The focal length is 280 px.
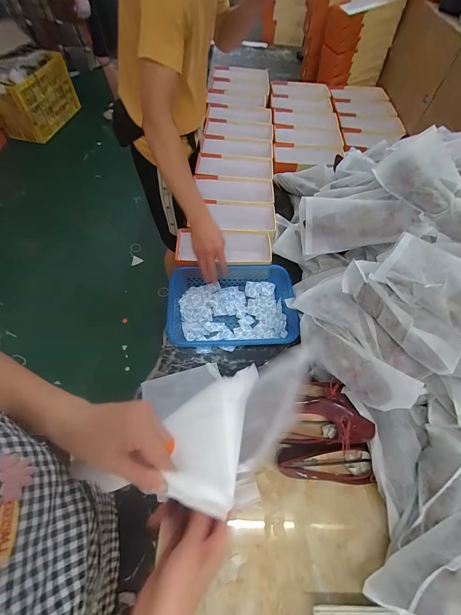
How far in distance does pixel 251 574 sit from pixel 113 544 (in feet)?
0.883

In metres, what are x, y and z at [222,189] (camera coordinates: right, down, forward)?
(-0.028, -0.429, 1.023)

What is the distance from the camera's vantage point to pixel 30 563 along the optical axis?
226mm

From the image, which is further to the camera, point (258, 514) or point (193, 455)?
point (258, 514)

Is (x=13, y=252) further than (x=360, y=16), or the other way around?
(x=13, y=252)

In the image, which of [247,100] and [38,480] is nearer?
[38,480]

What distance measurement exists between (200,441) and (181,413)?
60 millimetres

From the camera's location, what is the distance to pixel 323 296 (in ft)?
2.181

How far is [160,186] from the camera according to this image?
3.505 ft

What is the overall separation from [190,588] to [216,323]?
0.580m

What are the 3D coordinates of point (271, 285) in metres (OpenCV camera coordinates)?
(0.126, -0.066, 0.854)

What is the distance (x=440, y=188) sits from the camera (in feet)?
1.933

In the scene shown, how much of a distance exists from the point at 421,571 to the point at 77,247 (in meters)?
2.650

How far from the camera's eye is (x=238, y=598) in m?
0.509

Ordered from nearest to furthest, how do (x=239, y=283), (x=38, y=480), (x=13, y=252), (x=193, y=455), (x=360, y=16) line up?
(x=38, y=480), (x=193, y=455), (x=239, y=283), (x=360, y=16), (x=13, y=252)

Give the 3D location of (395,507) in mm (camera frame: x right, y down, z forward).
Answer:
(312, 377, 537)

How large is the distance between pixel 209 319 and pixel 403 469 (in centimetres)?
54.8

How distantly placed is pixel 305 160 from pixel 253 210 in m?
0.388

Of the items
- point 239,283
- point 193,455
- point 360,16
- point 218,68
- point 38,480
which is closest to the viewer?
point 38,480

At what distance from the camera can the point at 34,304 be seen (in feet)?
7.383

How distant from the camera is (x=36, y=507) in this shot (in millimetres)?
244

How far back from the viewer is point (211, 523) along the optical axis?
0.990 ft

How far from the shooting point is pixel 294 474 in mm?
581
